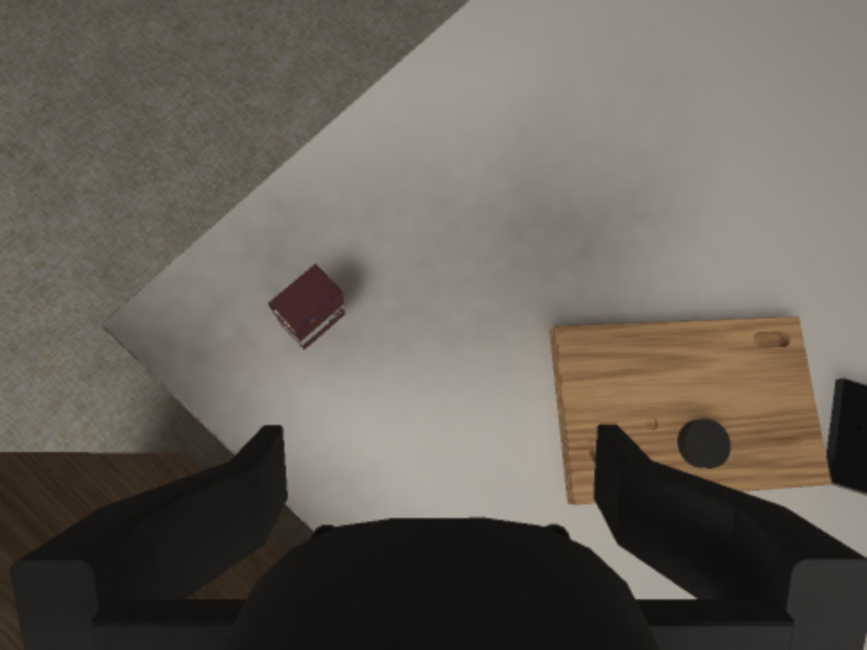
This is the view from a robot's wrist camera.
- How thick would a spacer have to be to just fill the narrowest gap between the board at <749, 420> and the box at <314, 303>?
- 17 centimeters
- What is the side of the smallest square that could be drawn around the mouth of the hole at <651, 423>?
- 1 centimeter
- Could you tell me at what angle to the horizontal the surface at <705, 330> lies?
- 0 deg
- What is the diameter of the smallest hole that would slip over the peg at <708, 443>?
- 4 centimeters
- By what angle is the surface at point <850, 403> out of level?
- 1 deg
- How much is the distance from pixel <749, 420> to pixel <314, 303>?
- 36 centimeters
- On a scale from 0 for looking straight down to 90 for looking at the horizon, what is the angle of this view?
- 14 deg
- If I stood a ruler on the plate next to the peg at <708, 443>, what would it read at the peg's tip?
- 1 centimeter
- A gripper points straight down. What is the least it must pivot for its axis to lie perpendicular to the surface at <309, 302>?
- 0 deg
